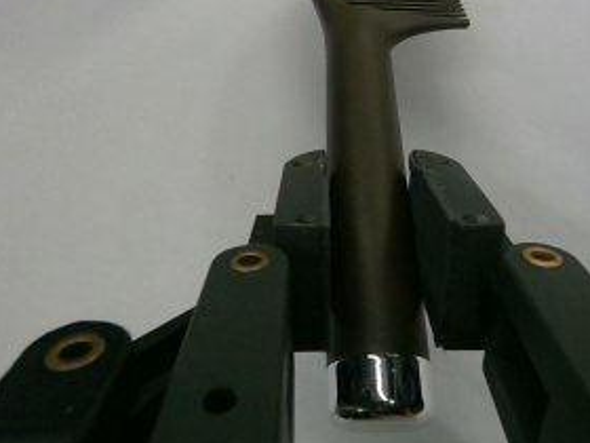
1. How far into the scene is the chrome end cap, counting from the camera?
7.1 centimetres
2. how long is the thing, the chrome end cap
1.4 centimetres
